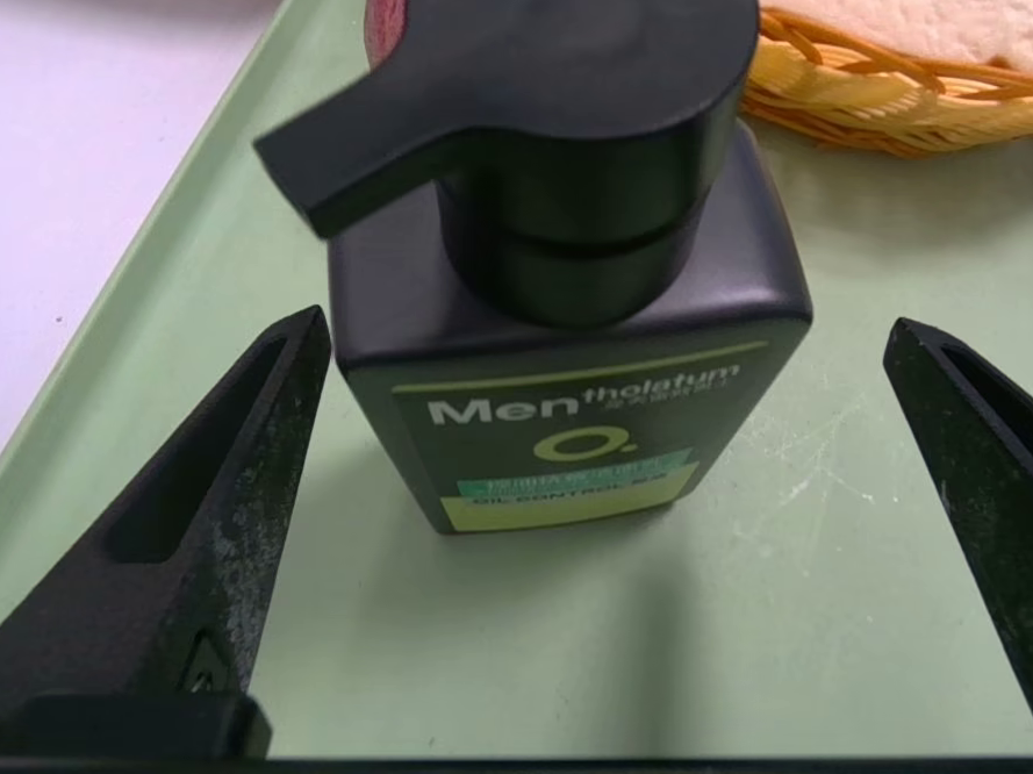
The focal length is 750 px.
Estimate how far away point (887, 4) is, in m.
0.202
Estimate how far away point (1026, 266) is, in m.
0.217
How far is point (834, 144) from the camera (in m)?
0.233
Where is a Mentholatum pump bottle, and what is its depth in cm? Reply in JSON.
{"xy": [528, 183], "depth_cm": 6.9}
